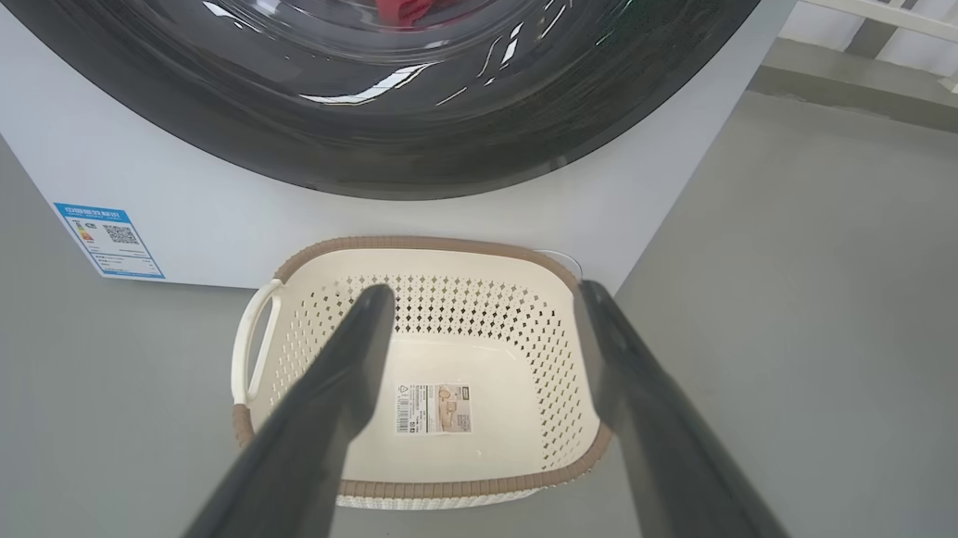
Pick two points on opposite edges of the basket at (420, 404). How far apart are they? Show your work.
Physical size ≈ 21.8 cm
Edges: (420, 237), (420, 508)
Size in pixels = 508 - 237 = 271 px
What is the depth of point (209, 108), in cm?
27.8
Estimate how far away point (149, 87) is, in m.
0.266
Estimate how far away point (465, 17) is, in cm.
31.3
